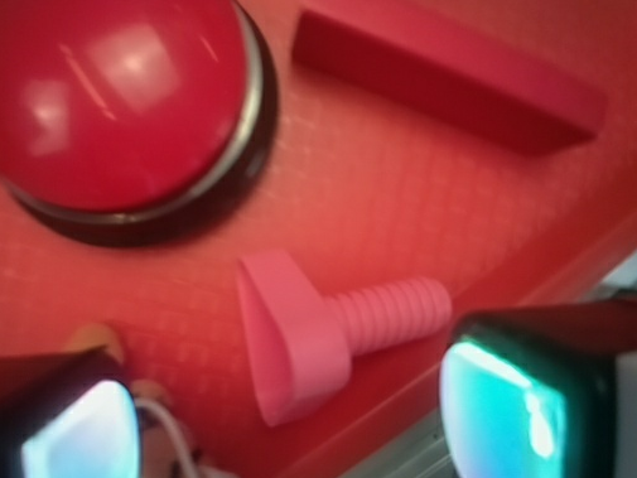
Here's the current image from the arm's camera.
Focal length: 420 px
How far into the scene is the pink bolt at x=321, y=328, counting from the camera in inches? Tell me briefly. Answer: Somewhere near 3.4 in.
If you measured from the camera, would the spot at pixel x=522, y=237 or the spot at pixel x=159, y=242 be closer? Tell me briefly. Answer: Closer: the spot at pixel x=159, y=242
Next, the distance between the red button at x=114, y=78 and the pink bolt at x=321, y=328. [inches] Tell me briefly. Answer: Around 2.8 in, point to point.
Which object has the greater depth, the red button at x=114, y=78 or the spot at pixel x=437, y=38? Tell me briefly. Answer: Looks like the spot at pixel x=437, y=38.
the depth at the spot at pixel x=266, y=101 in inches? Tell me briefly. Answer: About 4.5 in from the camera.
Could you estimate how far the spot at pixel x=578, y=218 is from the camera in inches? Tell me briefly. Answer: Maybe 5.5 in.
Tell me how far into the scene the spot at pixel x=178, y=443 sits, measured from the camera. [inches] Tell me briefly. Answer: Roughly 3.8 in from the viewpoint.
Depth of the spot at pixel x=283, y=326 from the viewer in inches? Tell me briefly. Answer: The depth is 3.4 in.
